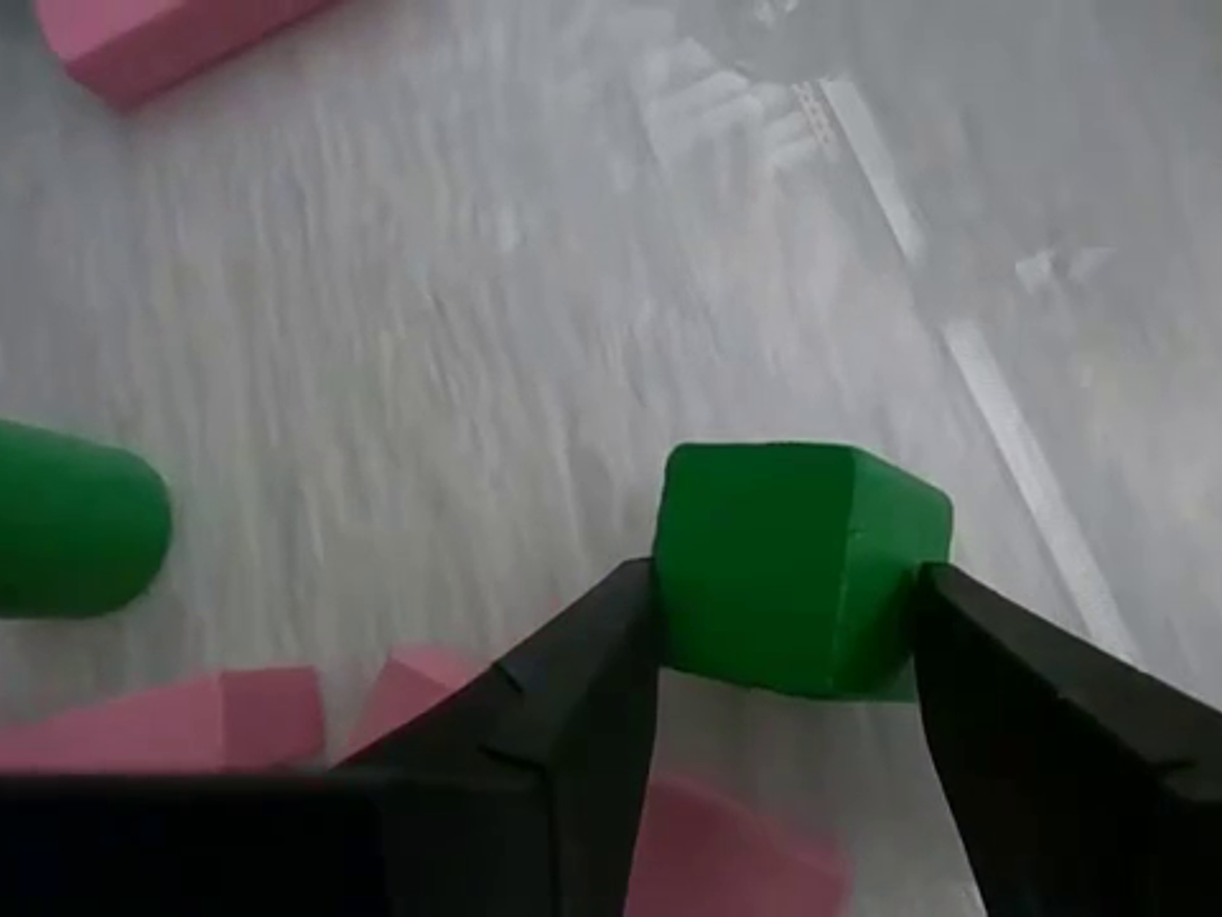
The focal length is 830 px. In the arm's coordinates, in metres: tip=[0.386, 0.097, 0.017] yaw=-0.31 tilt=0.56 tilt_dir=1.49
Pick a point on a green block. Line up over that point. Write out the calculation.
Green block: pixel (800, 561)
Where the gripper would land: (789, 601)
Offset right in the image: about 0.003 m
Offset up in the image: about 0.004 m
Image right, in the arm's axes = (cos(yaw), sin(yaw)) = (cos(-0.31), sin(-0.31)) = (0.952, -0.305)
Image up, in the arm's axes = (-sin(yaw), cos(yaw)) = (0.305, 0.952)
Move = offset right * image right + offset up * image up = 0.003 * (0.952, -0.305) + 0.004 * (0.305, 0.952) = (0.004, 0.003) m
New position = tip + move = (0.386, 0.097) + (0.004, 0.003) = (0.390, 0.100) m
Length of the move = sqrt(0.004^2 + 0.003^2) = 0.005 m
Already lined up (within 0.02 m)? 0.005 < 0.02, so yes
